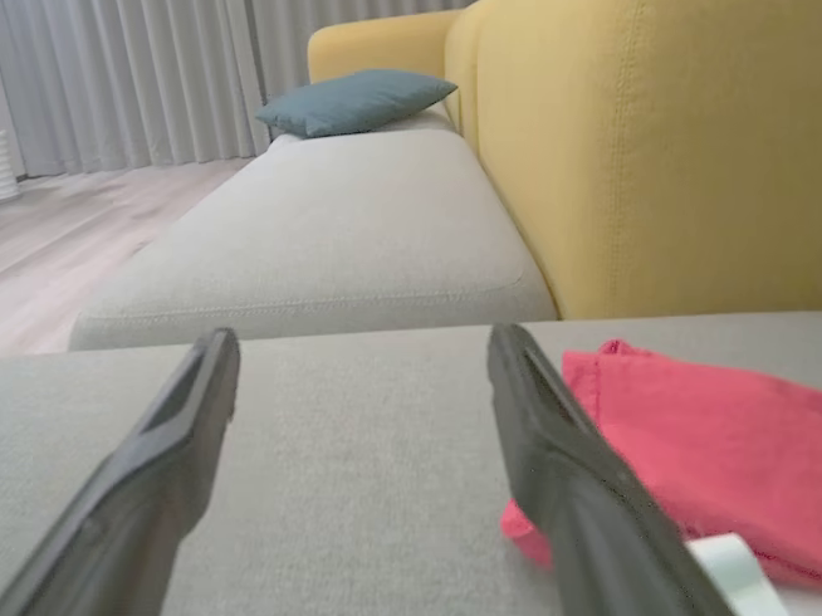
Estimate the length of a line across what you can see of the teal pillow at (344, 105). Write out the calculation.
Real span: about 52.5 cm
Opposite edges: (269, 125), (443, 80)
Span in the image = sqrt((443 - 269)^2 + (125 - 80)^2) = 180 px
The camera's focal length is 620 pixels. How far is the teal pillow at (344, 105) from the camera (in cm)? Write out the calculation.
Depth = focal length * real span / span in the image = 620 * 52.5 / 180 = 180.8 cm
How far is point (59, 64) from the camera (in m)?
3.744
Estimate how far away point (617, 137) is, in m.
0.537
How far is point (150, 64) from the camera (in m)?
3.714
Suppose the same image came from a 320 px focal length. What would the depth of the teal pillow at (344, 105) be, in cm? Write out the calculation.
Depth = focal length * real span / span in the image = 320 * 52.5 / 180 = 93.3 cm
